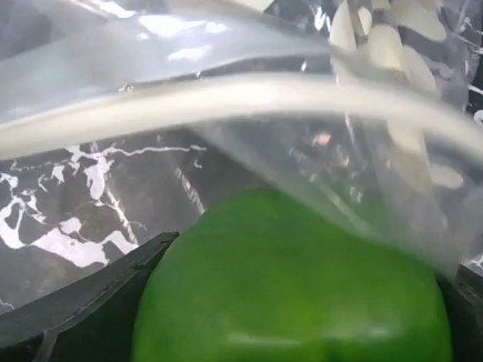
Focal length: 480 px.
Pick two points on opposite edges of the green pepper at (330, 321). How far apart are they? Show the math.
True span: about 5.9 cm
Endpoints: (136, 321), (448, 321)
Span in the image = 448 - 136 = 312 px
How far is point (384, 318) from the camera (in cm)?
8.1
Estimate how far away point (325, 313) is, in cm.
8.0
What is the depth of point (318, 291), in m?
0.084
